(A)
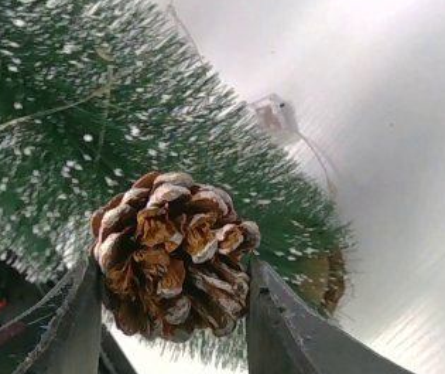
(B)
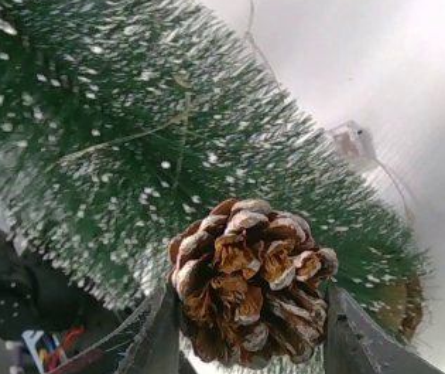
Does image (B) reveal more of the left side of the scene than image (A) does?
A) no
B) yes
B)
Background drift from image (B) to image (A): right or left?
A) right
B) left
B)
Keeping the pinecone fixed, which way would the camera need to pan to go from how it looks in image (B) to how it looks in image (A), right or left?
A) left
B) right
B)
